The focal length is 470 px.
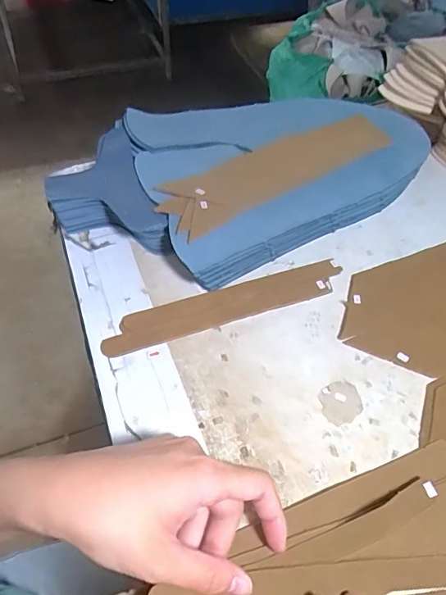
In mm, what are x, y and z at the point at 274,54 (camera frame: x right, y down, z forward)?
(126, -599, 1158)

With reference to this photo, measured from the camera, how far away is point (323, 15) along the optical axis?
1.143 m

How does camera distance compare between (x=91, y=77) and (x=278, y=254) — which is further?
(x=91, y=77)

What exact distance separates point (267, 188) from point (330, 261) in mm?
88

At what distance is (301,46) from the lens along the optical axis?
1117mm

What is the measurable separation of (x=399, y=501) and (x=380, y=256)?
0.223m

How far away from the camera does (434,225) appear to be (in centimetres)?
46.0

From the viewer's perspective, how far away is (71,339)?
1.356m

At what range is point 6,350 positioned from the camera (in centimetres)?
132.5

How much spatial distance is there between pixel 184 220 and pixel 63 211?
11.6cm

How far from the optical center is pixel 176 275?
41.6 centimetres

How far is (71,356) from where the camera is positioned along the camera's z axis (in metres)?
1.321

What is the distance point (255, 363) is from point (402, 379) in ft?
0.368

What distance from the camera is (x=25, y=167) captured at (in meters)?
1.867

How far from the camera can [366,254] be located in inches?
17.16

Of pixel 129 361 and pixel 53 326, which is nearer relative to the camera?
pixel 129 361

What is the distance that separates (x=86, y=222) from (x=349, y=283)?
24.8cm

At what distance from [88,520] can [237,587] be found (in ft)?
0.291

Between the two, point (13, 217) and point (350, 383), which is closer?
point (350, 383)

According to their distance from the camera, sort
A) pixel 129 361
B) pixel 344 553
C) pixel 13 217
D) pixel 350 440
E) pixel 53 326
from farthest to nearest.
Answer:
pixel 13 217 > pixel 53 326 > pixel 129 361 > pixel 350 440 > pixel 344 553

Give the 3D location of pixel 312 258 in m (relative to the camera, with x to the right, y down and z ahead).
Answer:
(0.082, -0.035, 0.427)

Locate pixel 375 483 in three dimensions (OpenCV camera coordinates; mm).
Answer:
(99, 120, 304)

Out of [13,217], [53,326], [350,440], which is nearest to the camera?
[350,440]
